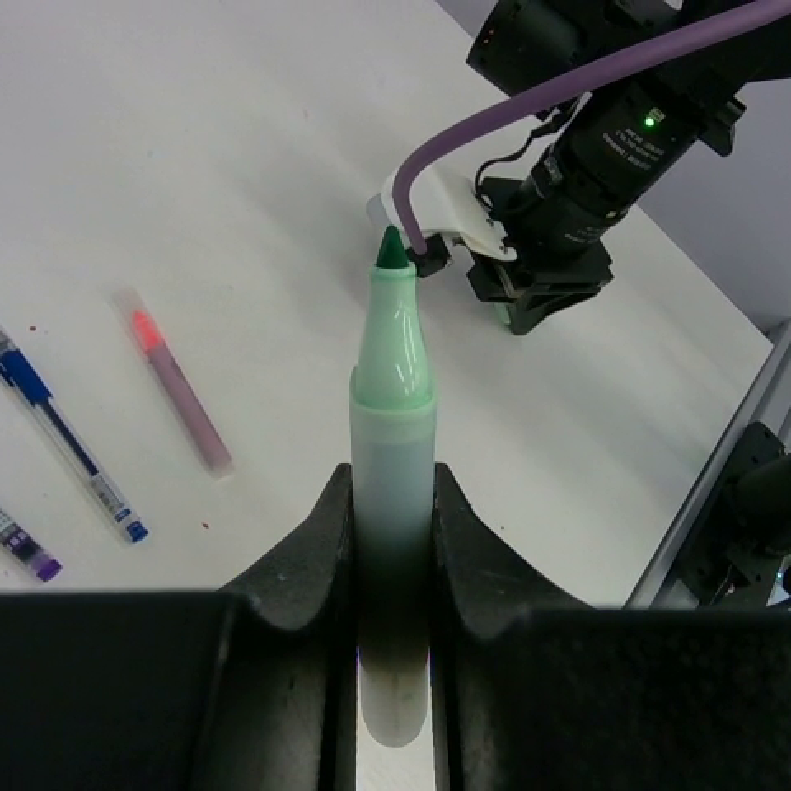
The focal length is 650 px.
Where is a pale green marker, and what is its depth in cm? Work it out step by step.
Position in the image: (394, 391)
Opposite edges: (354, 487), (433, 486)
Size in the image = √((433 − 354)² + (487 − 486)²) = 79 px
Real size ≈ 1.3 cm
Depth = focal length × real size / size in the image = 650 × 1.3 / 79 = 10.7 cm
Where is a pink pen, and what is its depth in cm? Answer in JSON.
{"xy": [211, 445], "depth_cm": 33.9}
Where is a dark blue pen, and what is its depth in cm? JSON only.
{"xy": [2, 353], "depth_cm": 31.3}
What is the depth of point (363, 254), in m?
0.462
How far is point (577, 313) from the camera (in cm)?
53.7
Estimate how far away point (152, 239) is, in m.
0.390
